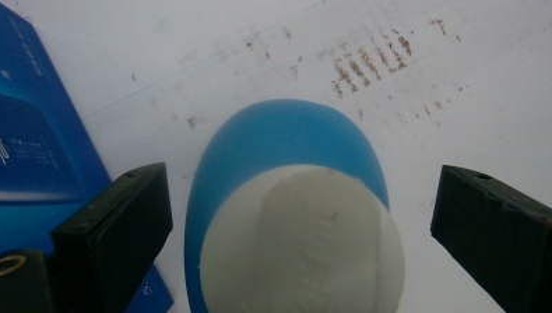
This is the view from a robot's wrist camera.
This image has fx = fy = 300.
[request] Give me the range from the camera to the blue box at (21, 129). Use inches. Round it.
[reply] approx. 6in
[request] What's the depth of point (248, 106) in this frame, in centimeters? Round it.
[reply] approx. 24cm
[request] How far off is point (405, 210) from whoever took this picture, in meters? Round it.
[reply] approx. 0.24m
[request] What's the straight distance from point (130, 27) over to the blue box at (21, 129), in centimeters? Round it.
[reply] approx. 12cm
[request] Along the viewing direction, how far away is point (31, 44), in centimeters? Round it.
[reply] approx. 22cm
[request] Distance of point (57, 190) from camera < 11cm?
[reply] no
